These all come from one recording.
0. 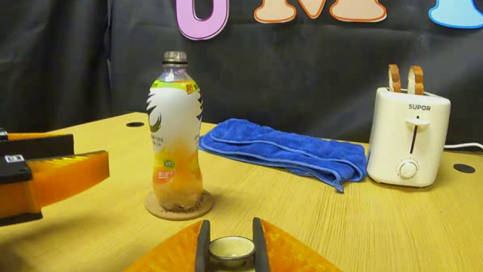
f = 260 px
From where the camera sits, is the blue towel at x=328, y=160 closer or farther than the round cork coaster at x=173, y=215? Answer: farther
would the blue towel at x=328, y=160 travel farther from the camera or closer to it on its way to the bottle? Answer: closer
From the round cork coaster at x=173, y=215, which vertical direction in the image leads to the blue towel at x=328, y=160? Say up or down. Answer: up
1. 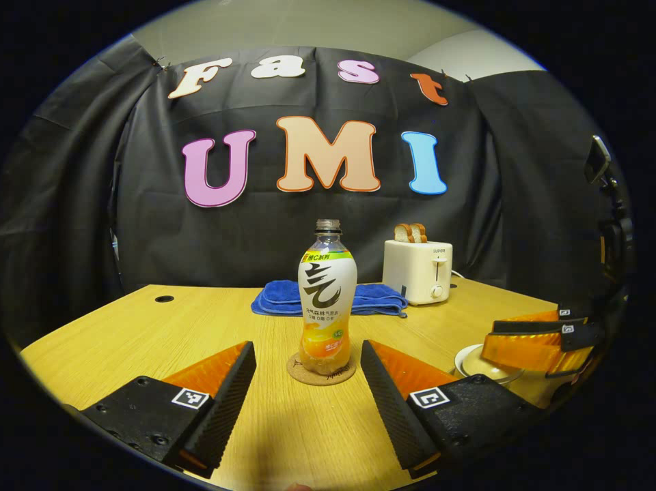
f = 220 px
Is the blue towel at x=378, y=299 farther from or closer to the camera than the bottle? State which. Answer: farther
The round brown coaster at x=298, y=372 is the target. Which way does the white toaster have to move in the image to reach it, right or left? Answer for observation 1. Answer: left
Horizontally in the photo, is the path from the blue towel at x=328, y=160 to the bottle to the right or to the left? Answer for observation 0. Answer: left
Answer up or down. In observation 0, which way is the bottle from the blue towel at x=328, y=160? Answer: up
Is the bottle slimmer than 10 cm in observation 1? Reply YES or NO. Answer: YES.
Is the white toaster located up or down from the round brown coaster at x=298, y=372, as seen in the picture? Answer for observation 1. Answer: up
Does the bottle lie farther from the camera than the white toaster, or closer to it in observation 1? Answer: closer
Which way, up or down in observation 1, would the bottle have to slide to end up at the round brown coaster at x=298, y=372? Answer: down
